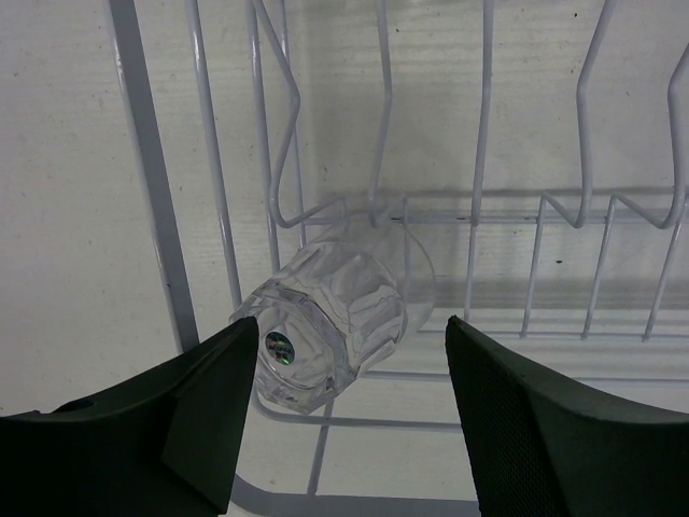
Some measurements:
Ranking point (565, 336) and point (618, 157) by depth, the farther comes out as point (565, 336).
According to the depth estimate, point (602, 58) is 185mm from the camera.
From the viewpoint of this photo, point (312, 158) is 212mm away.
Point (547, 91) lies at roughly 192mm from the camera.
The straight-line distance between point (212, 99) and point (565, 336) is 225mm.
